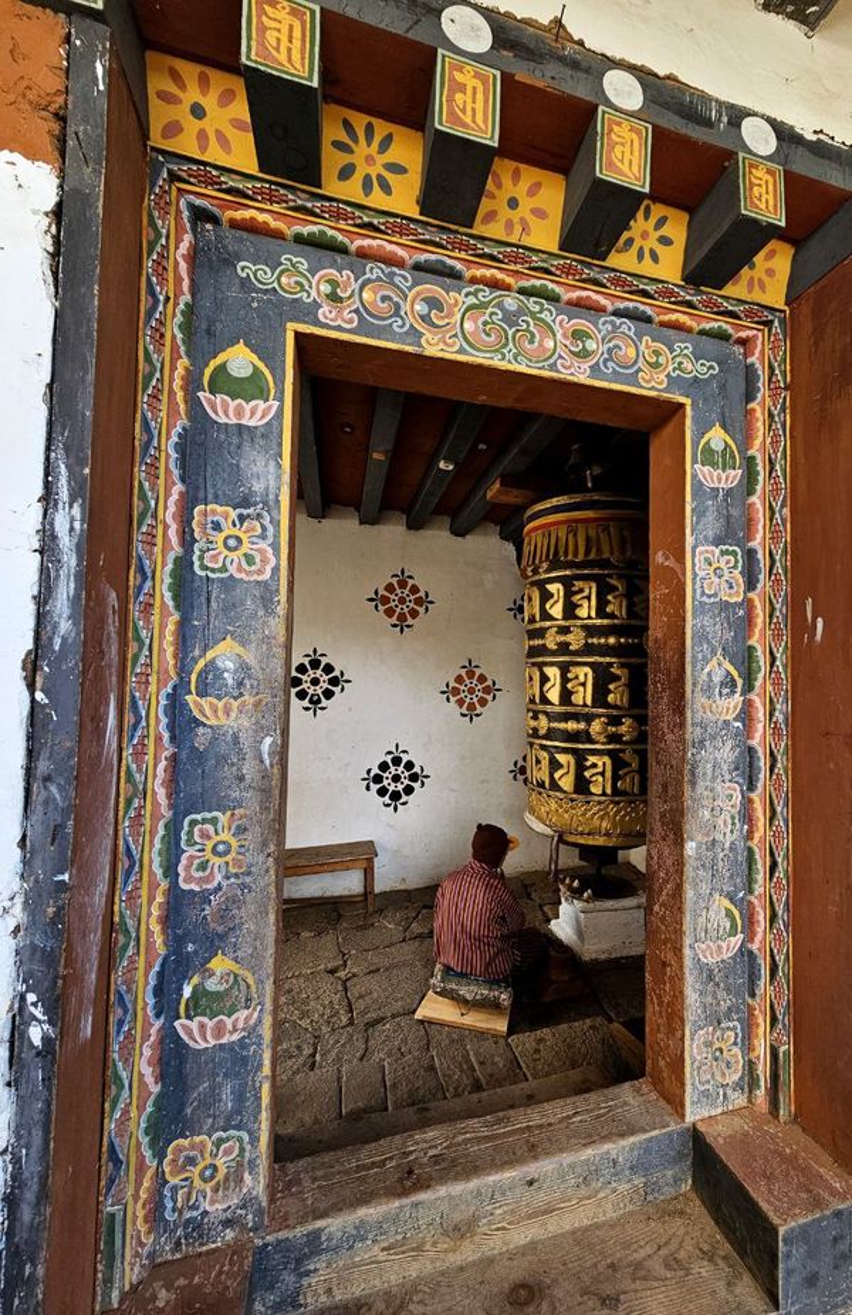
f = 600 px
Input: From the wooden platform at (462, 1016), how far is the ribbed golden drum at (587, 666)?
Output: 5.5 feet.
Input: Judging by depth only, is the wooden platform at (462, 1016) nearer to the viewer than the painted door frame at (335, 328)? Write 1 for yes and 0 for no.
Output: 0
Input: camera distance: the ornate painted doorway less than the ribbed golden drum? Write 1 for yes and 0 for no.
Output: 1
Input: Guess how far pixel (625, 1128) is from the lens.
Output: 5.7 feet.
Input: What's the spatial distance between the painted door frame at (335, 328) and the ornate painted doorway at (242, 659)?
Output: 2.8 feet.
